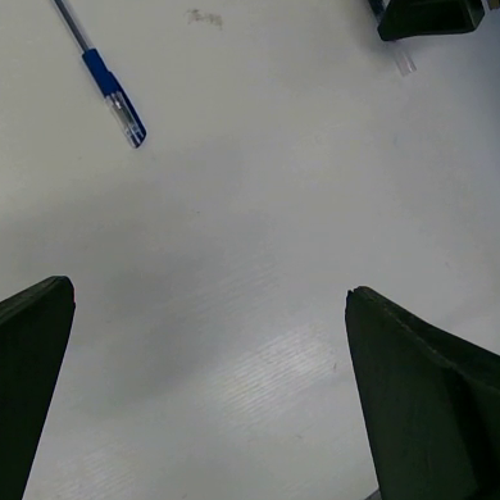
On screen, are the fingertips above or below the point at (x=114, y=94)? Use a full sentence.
The fingertips appear below the point at (x=114, y=94) in the image.
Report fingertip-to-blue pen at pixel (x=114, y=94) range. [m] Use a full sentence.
Measured from the fingertips, the blue pen at pixel (x=114, y=94) is 0.209 m away.
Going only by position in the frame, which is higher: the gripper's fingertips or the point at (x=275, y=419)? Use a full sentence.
The gripper's fingertips are higher in the frame.
